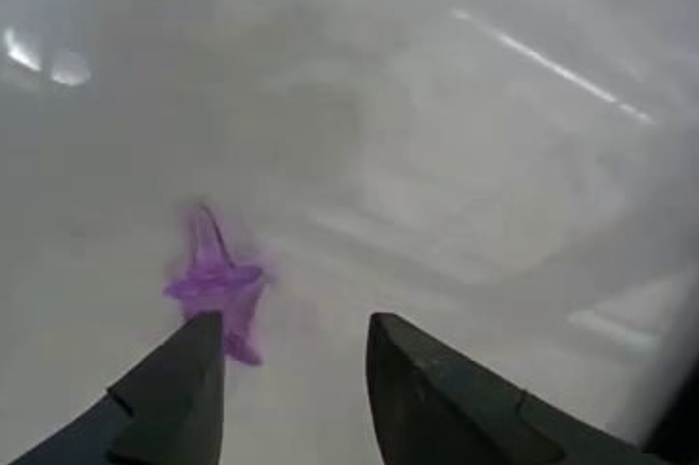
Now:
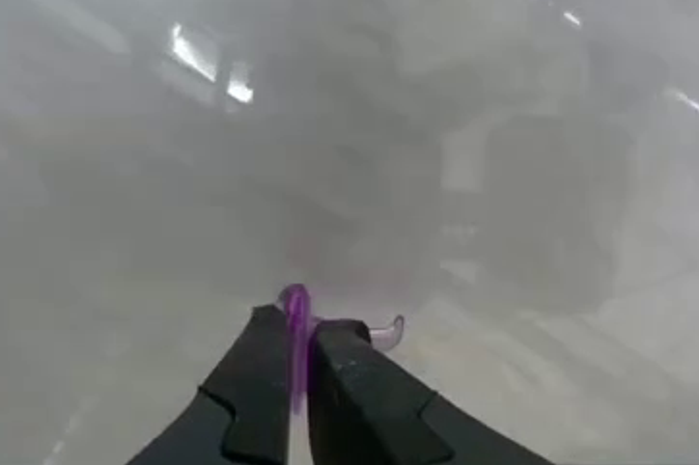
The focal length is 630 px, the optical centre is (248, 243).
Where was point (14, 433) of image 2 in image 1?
out of view
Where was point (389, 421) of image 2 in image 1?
on the gripper
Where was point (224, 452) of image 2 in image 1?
on the gripper
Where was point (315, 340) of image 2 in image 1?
on the gripper
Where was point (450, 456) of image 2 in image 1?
on the gripper
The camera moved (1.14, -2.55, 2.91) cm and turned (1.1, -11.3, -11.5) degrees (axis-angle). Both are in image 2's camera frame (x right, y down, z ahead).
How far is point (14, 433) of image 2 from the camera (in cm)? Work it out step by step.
Same point in image 1: out of view, so can't triangulate
Estimated depth ≈ 13.0 cm
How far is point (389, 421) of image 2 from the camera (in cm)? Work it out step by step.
Same point in image 1: it moves with the camera, so can't triangulate
Estimated depth ≈ 6.8 cm
